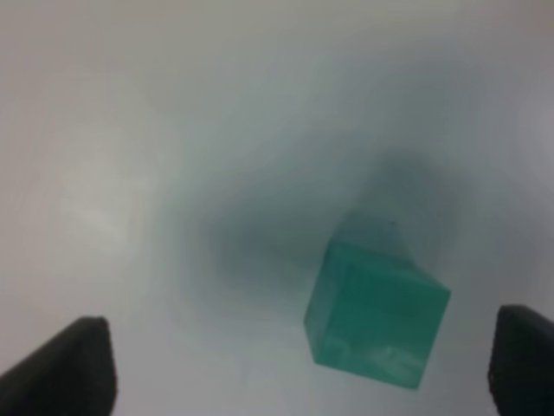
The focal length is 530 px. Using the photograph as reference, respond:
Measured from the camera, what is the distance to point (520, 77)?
224 mm

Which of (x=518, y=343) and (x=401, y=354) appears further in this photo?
(x=401, y=354)

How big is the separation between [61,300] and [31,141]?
65 millimetres

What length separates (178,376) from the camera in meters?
0.224

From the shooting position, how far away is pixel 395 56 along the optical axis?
22.0cm

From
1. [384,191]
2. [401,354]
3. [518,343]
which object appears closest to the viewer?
[518,343]

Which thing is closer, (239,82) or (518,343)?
(518,343)

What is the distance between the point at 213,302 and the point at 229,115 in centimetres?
7.8

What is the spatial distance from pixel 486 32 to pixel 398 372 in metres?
0.142

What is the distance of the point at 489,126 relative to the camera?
22.5 cm

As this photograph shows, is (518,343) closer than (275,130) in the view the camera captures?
Yes

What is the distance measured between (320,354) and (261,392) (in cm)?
5.0

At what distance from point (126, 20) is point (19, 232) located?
0.312ft

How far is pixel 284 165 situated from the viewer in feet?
0.721

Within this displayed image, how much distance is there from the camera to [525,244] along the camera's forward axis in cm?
23.1

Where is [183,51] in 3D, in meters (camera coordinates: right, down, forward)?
(-0.038, -0.063, 0.213)

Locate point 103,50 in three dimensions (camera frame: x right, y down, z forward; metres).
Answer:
(-0.070, -0.063, 0.211)

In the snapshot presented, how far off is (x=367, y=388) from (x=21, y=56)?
19.8 centimetres

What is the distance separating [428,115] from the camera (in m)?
0.223

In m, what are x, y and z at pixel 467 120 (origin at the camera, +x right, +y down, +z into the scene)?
(0.079, -0.037, 0.224)

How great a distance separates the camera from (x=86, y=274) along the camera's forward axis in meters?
0.218

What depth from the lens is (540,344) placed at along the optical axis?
99mm

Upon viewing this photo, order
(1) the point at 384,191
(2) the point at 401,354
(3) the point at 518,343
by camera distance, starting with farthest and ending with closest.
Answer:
(1) the point at 384,191, (2) the point at 401,354, (3) the point at 518,343
